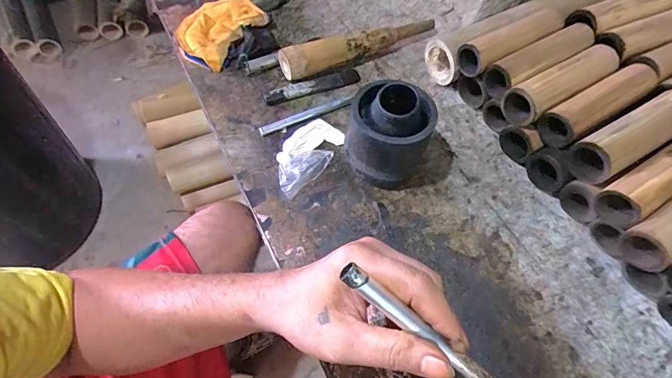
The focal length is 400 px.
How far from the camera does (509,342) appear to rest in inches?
17.80

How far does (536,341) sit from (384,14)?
59.0 cm

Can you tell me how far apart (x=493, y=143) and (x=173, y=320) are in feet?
1.627

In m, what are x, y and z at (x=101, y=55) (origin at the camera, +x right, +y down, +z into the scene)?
(-0.760, -0.435, 1.304)

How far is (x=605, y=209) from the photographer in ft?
1.584

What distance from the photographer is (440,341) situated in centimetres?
23.4

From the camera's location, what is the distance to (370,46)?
2.119 feet

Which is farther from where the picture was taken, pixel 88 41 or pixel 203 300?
pixel 88 41

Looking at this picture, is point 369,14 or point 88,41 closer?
point 369,14

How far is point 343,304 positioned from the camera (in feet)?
0.806

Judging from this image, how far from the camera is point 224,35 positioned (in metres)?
0.660

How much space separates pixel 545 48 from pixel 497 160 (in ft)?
0.565

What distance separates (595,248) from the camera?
520 mm

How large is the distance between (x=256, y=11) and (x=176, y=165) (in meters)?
0.484

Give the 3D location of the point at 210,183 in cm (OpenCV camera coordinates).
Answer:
(-31.6, -1.3, 101.0)

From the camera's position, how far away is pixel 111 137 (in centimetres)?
120.5

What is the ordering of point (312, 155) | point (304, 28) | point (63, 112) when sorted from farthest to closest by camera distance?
point (63, 112) → point (304, 28) → point (312, 155)

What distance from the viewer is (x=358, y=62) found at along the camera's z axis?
0.651 m

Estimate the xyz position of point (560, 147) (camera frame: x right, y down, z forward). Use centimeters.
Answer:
(29.5, -5.5, 52.7)

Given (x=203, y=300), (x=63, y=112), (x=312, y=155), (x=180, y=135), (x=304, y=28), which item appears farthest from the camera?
(x=63, y=112)

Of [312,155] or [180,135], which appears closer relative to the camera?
[312,155]

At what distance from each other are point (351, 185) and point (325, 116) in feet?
0.389

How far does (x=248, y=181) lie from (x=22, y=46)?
3.725ft
